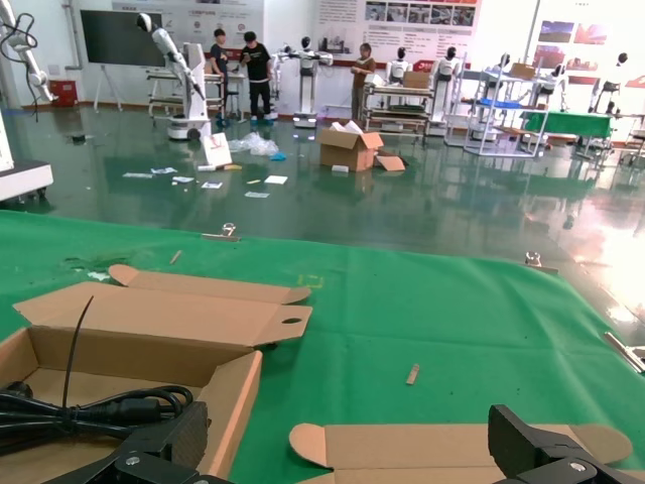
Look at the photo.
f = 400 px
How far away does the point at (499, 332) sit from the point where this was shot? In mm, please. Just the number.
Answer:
532
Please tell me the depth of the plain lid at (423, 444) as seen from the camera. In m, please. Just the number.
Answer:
0.361
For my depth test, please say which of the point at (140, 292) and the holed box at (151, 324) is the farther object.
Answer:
point at (140, 292)
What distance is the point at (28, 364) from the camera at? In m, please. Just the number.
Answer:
0.404
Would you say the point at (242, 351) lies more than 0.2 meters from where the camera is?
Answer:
Yes.
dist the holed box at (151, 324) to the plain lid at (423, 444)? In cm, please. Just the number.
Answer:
30.6
